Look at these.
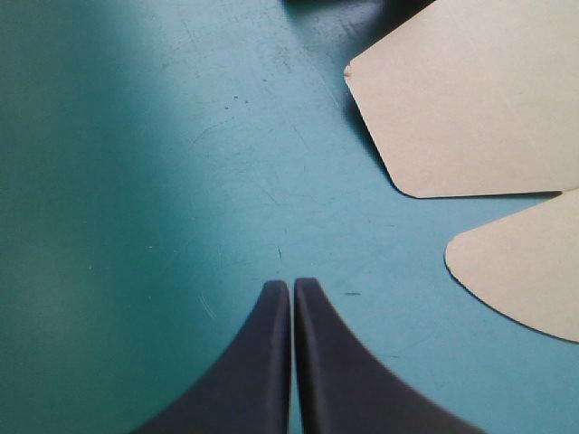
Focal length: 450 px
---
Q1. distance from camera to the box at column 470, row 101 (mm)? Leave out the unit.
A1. 298

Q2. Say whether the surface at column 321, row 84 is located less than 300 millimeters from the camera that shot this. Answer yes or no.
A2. no

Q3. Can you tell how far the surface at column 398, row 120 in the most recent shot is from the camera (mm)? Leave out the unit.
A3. 319

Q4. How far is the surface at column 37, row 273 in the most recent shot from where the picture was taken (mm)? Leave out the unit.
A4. 289

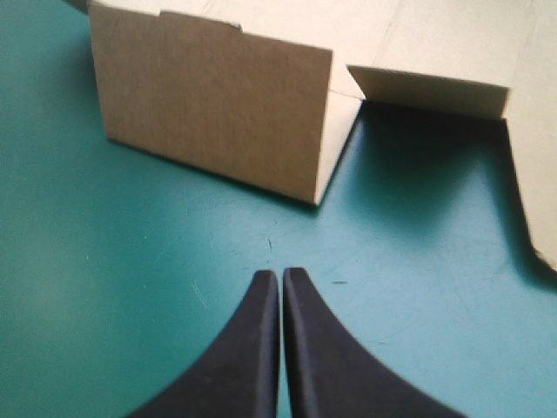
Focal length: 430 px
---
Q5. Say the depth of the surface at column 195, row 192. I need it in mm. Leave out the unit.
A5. 312

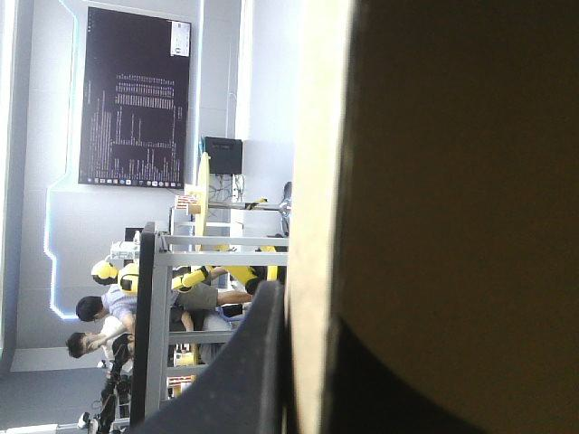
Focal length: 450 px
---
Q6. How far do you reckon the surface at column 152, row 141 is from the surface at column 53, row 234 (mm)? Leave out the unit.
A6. 1567

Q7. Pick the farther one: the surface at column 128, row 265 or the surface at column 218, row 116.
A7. surface at column 218, row 116

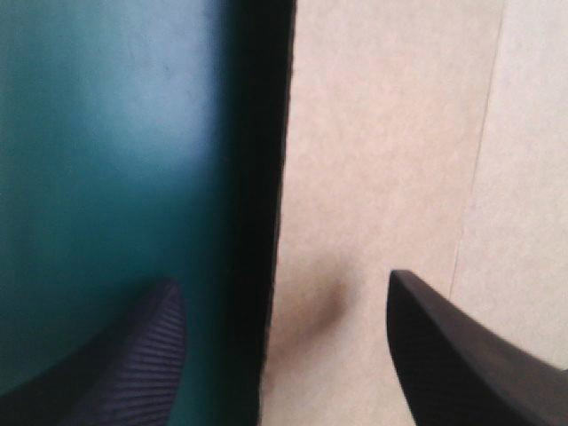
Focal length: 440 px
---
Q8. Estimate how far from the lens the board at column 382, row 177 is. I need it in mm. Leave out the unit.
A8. 137

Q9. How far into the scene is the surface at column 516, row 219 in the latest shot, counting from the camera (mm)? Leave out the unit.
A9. 195

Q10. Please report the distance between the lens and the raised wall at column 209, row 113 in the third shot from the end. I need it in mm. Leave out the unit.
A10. 292

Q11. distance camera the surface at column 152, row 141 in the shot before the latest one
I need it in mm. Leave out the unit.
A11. 5487

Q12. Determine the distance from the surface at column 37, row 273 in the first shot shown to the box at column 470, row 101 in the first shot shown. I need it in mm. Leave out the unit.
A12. 303

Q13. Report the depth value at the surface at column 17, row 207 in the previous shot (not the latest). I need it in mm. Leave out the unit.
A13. 5018

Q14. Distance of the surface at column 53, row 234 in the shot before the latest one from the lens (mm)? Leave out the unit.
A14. 5267

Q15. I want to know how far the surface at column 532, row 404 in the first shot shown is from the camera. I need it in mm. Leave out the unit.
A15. 228

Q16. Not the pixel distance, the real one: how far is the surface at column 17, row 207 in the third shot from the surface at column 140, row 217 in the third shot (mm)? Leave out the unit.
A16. 1307

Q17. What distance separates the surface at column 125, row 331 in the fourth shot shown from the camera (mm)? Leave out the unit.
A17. 88

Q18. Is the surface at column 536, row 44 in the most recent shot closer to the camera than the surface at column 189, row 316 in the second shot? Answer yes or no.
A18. yes

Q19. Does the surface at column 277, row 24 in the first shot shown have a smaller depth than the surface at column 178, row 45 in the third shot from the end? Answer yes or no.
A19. no

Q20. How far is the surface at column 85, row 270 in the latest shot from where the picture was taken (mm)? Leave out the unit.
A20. 124

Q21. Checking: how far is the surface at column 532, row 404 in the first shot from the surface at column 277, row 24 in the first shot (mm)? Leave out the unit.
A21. 354

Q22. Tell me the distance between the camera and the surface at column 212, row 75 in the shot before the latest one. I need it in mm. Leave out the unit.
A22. 5648

